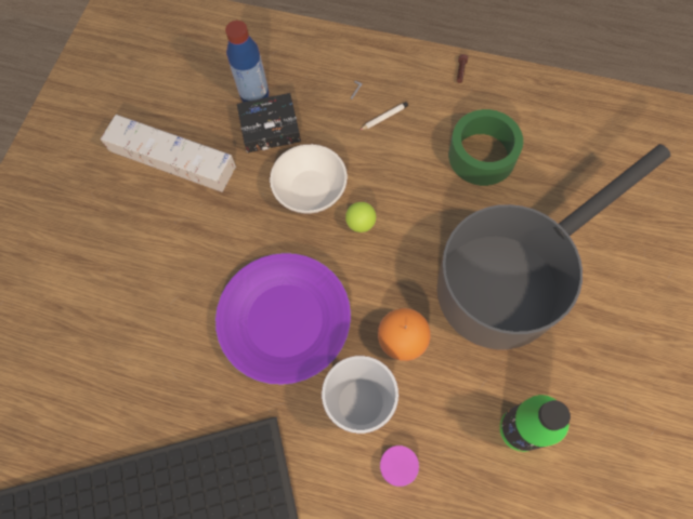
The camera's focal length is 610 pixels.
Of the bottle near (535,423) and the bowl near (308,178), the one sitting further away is the bowl.
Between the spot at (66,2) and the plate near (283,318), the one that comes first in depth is the plate near (283,318).
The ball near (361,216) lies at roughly 33.3 in from the camera.
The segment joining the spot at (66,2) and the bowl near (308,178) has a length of 58.8 in.
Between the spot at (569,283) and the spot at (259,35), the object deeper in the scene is the spot at (259,35).
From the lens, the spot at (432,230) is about 34.6 in away.
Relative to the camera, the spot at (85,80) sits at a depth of 39.1 in.
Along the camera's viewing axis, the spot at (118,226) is 35.3 in out.
